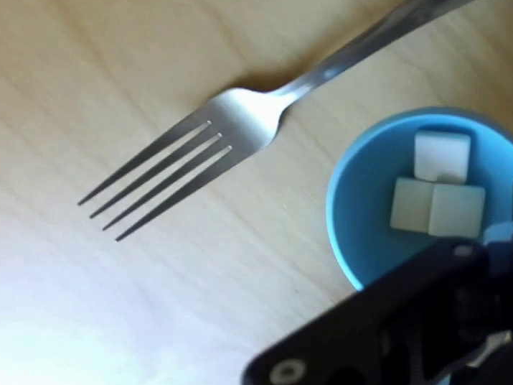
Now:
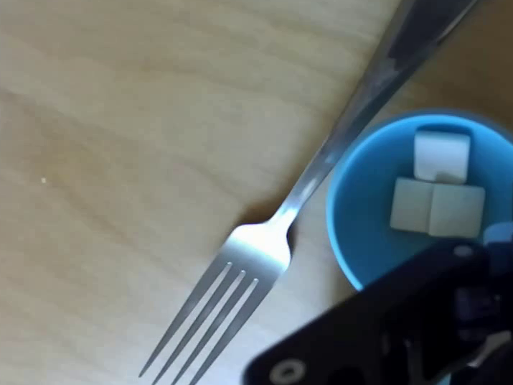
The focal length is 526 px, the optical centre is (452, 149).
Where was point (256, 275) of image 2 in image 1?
[232, 142]
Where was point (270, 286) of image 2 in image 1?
[245, 157]
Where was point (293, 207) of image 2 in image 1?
[299, 88]
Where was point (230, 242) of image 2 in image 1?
[217, 101]
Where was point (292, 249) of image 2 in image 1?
[279, 127]
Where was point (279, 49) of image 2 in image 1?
out of view
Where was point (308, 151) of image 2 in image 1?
[334, 39]
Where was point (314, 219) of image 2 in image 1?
[312, 106]
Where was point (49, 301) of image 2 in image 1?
out of view
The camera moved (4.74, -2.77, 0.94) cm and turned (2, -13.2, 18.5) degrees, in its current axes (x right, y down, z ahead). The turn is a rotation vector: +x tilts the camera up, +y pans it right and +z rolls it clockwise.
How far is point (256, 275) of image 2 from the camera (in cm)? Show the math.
In image 1: (232, 142)
Lens distortion: small
Without the rotation = (232, 142) rotated by (-2, 13.2, -18.5) degrees = (373, 207)
Disparity in x = 373 - 256 = 117 px
Pixels from centre = 373 - 452 = -79 px
Depth = (focal length × move right - pixels from centre × move ahead) / disparity = (526 × 4.74 - (-79) × 0.94) / 117 = (2493.24 - (-74.26)) / 117 = 2567.5 / 117 = 21.9 cm
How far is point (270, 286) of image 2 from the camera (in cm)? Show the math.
In image 1: (245, 157)
Lens distortion: small
Without the rotation = (245, 157) rotated by (-2, 13.2, -18.5) degrees = (388, 217)
Disparity in x = 388 - 270 = 118 px
Pixels from centre = 388 - 452 = -64 px
Depth = (focal length × move right - pixels from centre × move ahead) / disparity = (526 × 4.74 - (-64) × 0.94) / 118 = (2493.24 - (-60.16)) / 118 = 2553.4 / 118 = 21.6 cm
